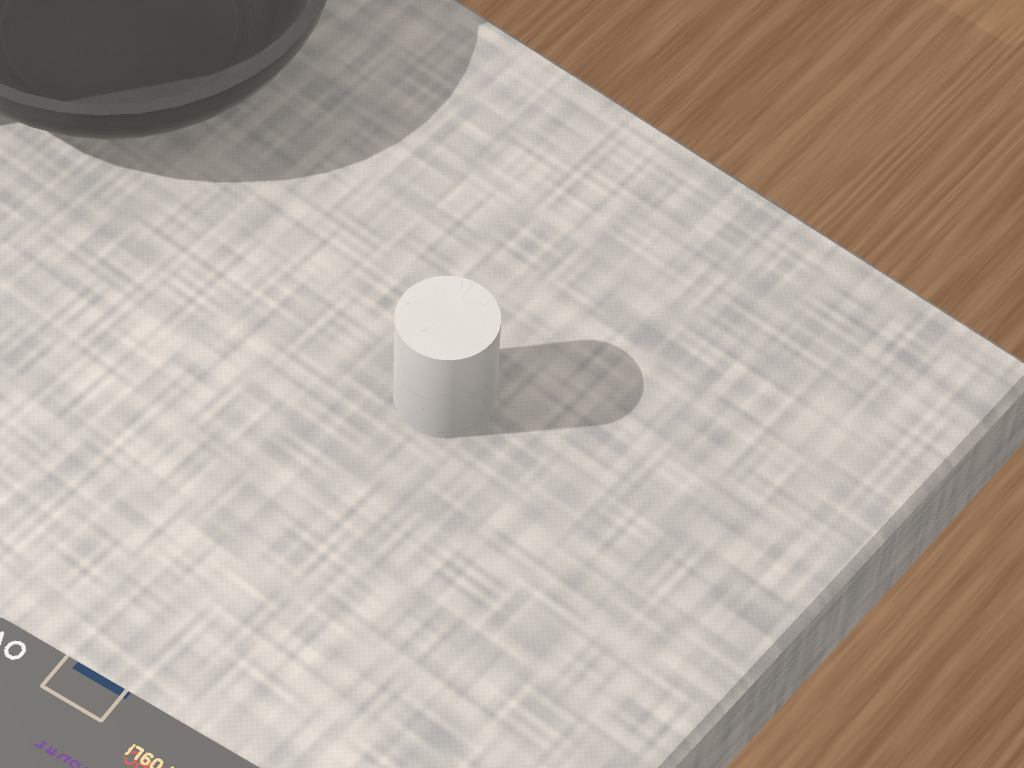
The cap at (446, 356) is at a depth of 67 cm.
The distance from the camera to point (567, 96) is 75 cm.
The distance from the cap at (446, 356) to point (221, 461) is 5 cm.
The scene depth at point (162, 717) is 65 cm.
The distance of point (567, 96) from point (299, 463) is about 12 cm.
The camera sees point (248, 50) at a depth of 75 cm.
The depth of point (286, 60) is 72 cm.
Point (221, 461) lies at roughly 69 cm from the camera.
